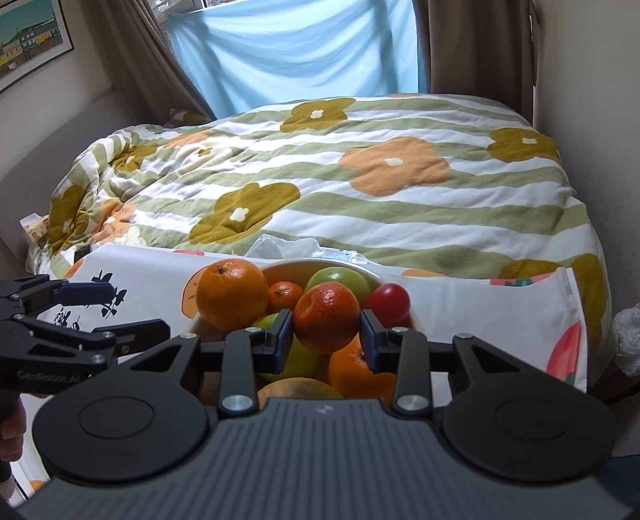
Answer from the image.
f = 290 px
(1) What depth would a depth sensor at the camera report for the spot at pixel x=304, y=364? Answer in cm.
Solution: 19.0 cm
(2) What depth would a depth sensor at the camera report for the spot at pixel x=165, y=331? Answer in cm.
Solution: 16.5 cm
(3) What depth would a depth sensor at the camera report for the spot at pixel x=237, y=315? Answer in cm.
Solution: 21.1 cm
(4) What depth would a depth sensor at the camera report for the spot at pixel x=309, y=315? Answer in cm.
Solution: 13.0 cm
(5) What depth would a depth sensor at the camera report for the spot at pixel x=533, y=272? Answer in cm.
Solution: 42.3 cm
